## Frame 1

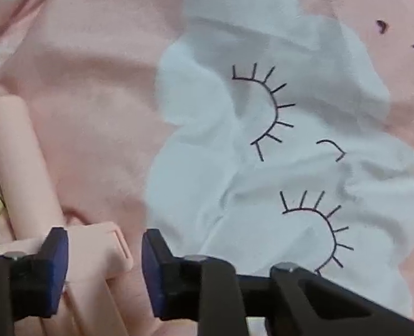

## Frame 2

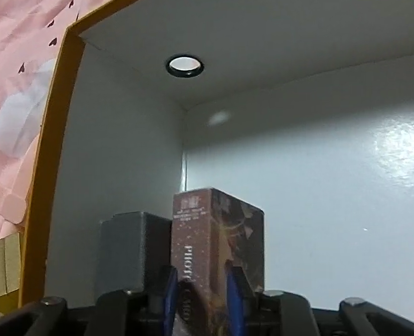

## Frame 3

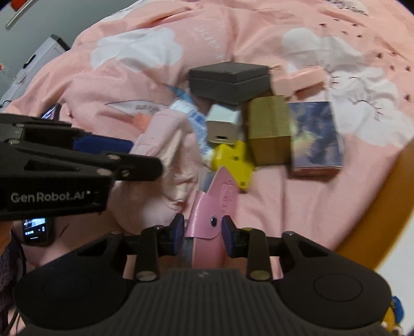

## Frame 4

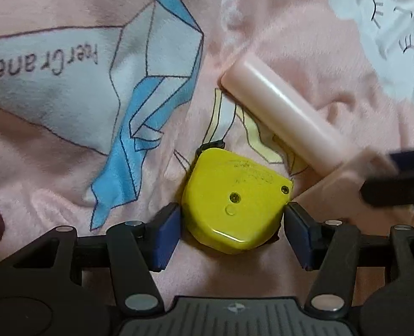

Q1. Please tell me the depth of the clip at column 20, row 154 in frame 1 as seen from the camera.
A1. about 204 millimeters

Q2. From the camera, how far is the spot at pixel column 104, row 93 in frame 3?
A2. about 174 millimeters

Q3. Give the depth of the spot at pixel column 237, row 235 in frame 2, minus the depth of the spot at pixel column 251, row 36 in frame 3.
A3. -85 millimeters

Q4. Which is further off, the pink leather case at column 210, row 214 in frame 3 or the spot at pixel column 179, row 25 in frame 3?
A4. the spot at pixel column 179, row 25 in frame 3

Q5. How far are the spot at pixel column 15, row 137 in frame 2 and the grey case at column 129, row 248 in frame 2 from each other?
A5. about 271 millimeters

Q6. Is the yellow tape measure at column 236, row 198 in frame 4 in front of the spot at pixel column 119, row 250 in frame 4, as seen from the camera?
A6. nope

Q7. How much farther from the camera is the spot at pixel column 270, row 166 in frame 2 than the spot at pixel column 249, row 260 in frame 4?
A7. 53 millimeters

